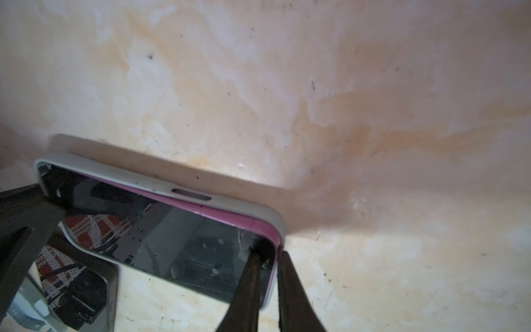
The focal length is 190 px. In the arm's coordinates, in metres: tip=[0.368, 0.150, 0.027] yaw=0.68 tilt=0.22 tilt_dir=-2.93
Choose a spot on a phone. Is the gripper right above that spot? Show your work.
Phone: pixel (185, 234)
Going straight down, the gripper lands at: (267, 265)
Gap right in the picture ≈ -0.048 m
Gap up in the picture ≈ 0.008 m
Picture right, in the arm's axes = (cos(yaw), sin(yaw)) = (cos(0.68), sin(0.68)) = (0.778, 0.629)
Picture up, in the arm's axes = (-sin(yaw), cos(yaw)) = (-0.629, 0.778)
Move = gap right × picture right + gap up × picture up = -0.048 × (0.778, 0.629) + 0.008 × (-0.629, 0.778) = (-0.042, -0.024) m
Goal = tip + move = (0.368, 0.150) + (-0.042, -0.024) = (0.326, 0.126) m
Length of the move = √((-0.042)² + (-0.024)²) = 0.048 m
Lined up (within 0.02 m)? 0.048 ≥ 0.02, so no
